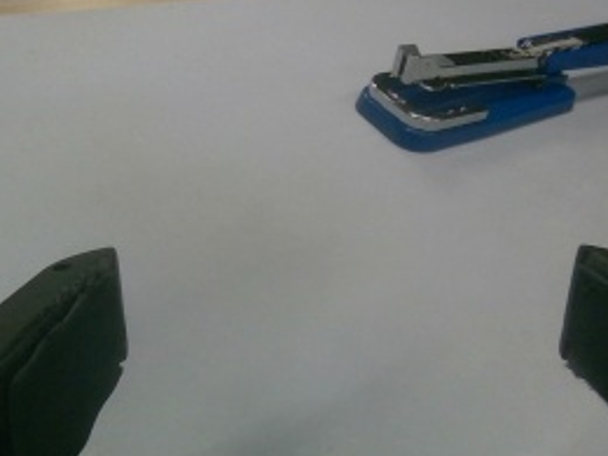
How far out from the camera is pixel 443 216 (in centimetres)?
22.4

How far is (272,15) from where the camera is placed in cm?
37.3

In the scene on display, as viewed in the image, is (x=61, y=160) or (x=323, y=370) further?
(x=61, y=160)

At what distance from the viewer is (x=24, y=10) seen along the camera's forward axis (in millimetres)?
383

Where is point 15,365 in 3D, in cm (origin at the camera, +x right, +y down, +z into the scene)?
(-3.5, 1.7, 6.0)

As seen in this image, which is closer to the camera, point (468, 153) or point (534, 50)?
point (468, 153)

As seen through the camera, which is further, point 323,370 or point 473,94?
point 473,94

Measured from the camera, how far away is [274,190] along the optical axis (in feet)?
0.735

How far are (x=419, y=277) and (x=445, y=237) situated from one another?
0.028m

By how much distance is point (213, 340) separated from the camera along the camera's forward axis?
0.536 feet

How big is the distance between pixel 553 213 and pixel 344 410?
146mm

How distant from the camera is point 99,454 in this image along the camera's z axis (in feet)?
0.434

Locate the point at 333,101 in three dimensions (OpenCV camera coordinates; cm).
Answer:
(1.6, -7.1, 28.9)

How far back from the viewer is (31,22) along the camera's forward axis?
318 millimetres

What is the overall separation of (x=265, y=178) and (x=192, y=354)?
0.095 m

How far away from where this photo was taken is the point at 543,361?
173mm

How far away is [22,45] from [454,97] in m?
0.250

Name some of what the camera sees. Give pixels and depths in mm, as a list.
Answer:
- stapler [485,87]: 285 mm
